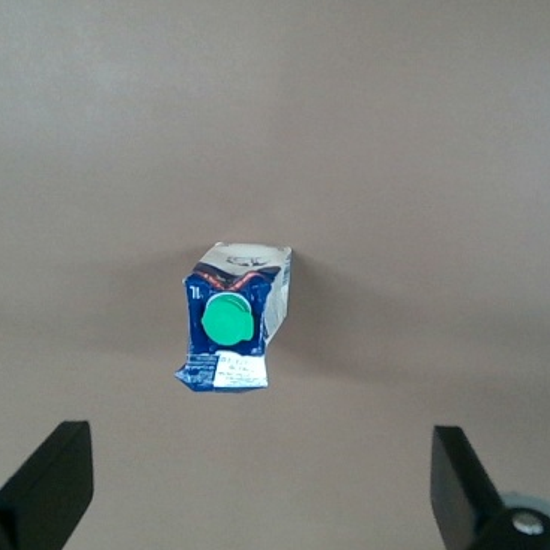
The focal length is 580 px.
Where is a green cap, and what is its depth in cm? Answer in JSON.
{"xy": [227, 320], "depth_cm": 40.9}
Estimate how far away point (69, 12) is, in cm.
55.1
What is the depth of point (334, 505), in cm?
60.6
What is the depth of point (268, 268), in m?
0.483
